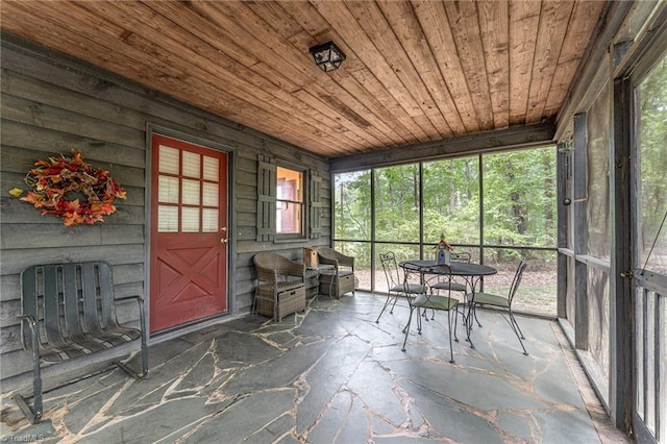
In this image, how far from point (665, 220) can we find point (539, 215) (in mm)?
5230

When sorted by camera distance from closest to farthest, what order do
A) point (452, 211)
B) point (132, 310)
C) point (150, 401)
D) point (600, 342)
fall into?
point (150, 401) < point (600, 342) < point (132, 310) < point (452, 211)

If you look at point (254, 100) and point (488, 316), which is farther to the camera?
point (488, 316)

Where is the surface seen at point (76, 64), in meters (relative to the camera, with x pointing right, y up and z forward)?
(-2.16, 1.33, 2.25)

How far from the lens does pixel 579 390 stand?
2.05 m

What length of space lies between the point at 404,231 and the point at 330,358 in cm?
486

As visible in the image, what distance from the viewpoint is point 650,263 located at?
4.71 ft

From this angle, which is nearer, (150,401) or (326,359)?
(150,401)

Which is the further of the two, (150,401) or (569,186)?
(569,186)

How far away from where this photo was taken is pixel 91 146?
2361 mm

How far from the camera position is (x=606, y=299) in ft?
6.80

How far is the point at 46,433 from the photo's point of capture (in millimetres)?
1589

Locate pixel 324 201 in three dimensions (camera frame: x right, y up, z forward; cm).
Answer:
(-18, 40, 532)

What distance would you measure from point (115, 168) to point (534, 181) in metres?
7.32

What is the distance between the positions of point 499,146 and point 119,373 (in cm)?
514

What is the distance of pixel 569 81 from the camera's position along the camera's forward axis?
2598 mm

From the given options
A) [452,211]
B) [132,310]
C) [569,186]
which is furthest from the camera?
[452,211]

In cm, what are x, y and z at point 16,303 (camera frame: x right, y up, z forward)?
(-238, -61, 201)

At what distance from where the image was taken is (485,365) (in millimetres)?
2406

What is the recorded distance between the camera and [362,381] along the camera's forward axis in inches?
84.0

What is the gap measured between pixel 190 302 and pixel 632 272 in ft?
12.7

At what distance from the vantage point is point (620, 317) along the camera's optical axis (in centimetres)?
164

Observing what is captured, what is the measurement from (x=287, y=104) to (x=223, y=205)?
1539 mm
